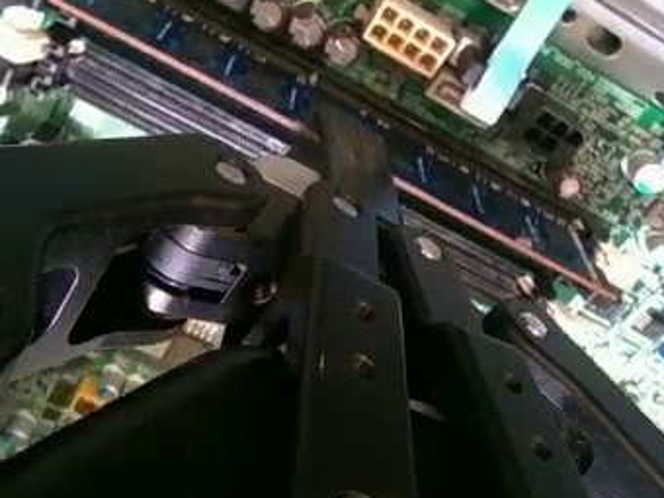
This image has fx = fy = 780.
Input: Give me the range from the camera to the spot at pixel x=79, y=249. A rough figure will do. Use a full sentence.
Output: The distance from the camera to the spot at pixel x=79, y=249 is 9 centimetres.
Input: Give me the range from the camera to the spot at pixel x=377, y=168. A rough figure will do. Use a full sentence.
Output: The distance from the camera to the spot at pixel x=377, y=168 is 15 centimetres.
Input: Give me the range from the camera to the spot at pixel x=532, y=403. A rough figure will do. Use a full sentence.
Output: The distance from the camera to the spot at pixel x=532, y=403 is 9 centimetres.
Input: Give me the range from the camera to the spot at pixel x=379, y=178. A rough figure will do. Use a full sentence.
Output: The distance from the camera to the spot at pixel x=379, y=178 is 14 centimetres.
